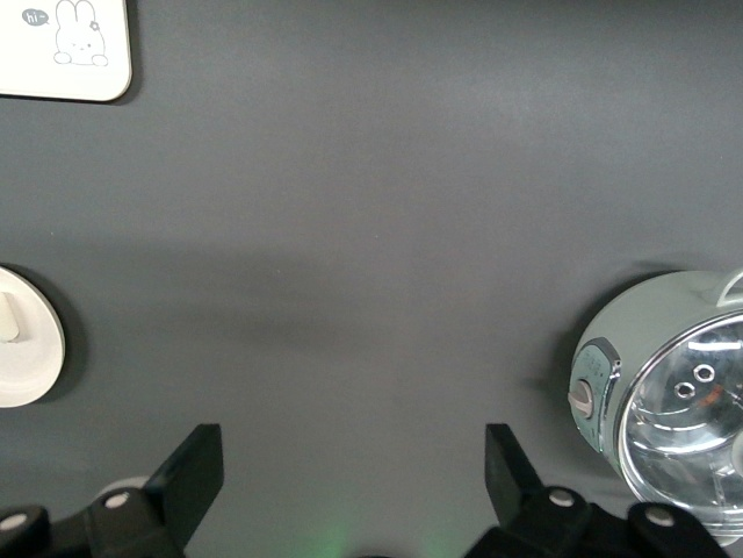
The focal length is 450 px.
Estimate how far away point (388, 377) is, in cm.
57.2
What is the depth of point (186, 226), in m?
0.53
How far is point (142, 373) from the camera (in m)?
0.59
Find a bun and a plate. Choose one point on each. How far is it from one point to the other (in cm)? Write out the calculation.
Bun: at (11, 315), depth: about 56.5 cm
Plate: at (30, 367), depth: about 58.7 cm
Gap in the image plane: about 7.1 cm
Depth gap = 58.7 - 56.5 = 2.2 cm
Distance = sqrt(gap in the image plane^2 + depth gap^2) = sqrt(7.1^2 + 2.2^2) = 7.4 cm
